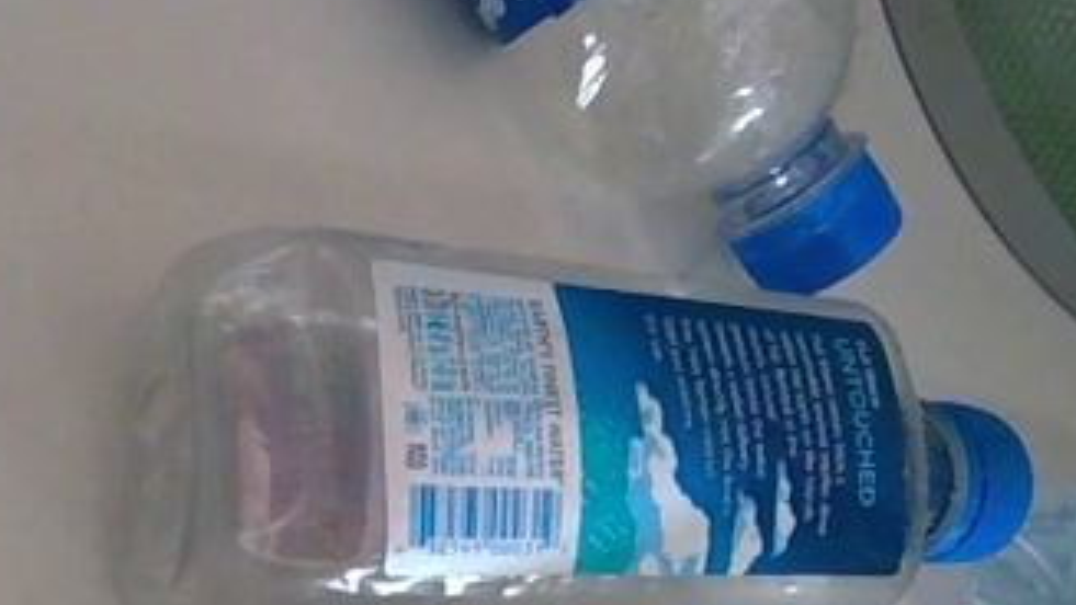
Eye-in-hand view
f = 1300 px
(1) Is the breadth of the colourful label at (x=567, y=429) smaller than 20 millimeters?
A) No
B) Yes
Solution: A)
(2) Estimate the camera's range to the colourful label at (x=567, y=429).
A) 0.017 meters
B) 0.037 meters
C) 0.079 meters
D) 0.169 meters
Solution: D)
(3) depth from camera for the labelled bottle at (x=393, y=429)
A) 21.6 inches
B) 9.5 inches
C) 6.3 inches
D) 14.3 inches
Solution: C)
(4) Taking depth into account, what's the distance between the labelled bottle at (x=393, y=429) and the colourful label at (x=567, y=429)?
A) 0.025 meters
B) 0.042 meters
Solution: A)
